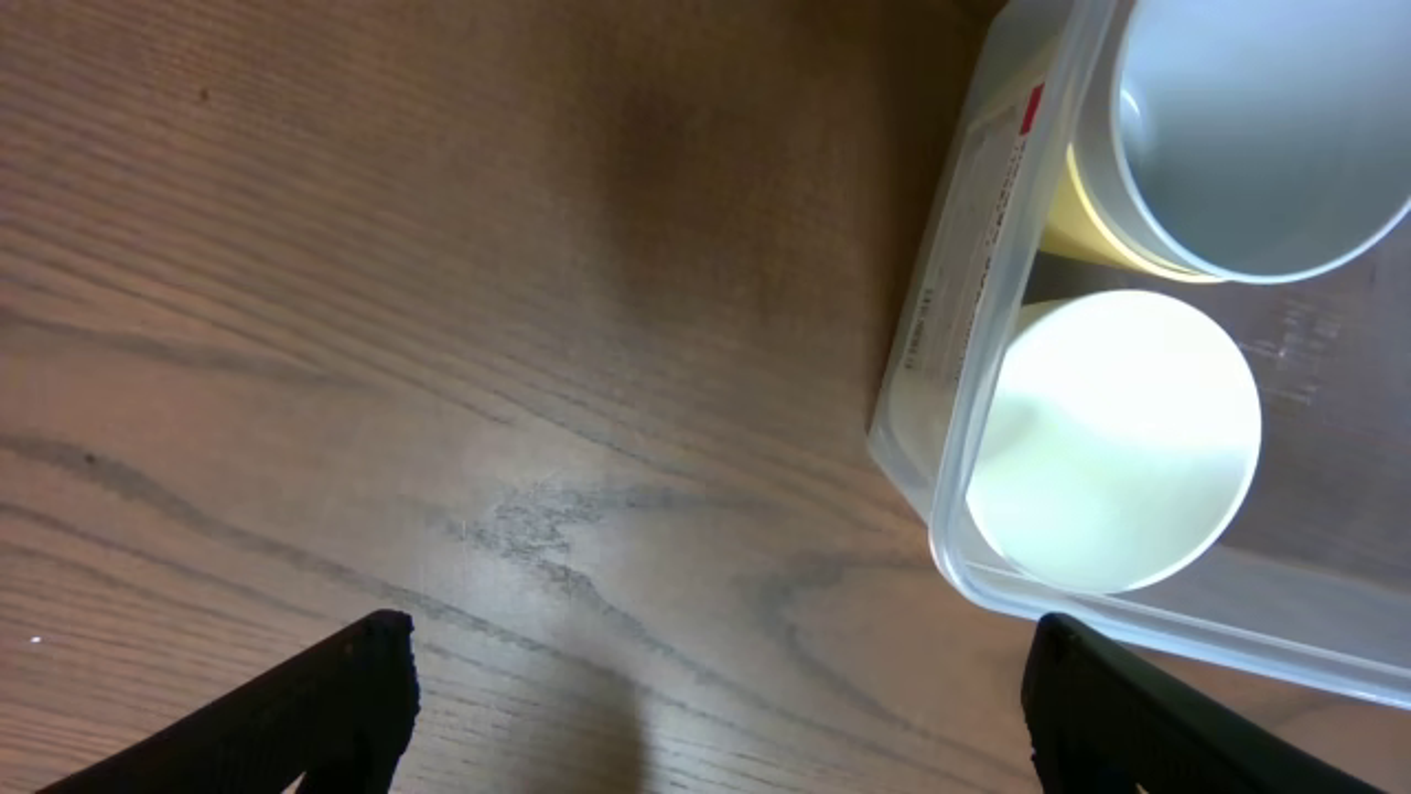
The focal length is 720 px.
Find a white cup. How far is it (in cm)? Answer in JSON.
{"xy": [1118, 448], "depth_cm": 19.7}
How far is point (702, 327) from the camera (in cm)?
24.9
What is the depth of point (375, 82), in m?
0.230
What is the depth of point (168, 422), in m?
0.241
